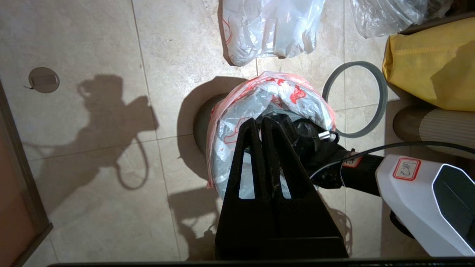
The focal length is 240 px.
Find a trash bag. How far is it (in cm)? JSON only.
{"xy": [269, 26], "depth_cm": 61.4}
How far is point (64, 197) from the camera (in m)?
0.646
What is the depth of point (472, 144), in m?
0.645
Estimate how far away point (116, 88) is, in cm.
62.8
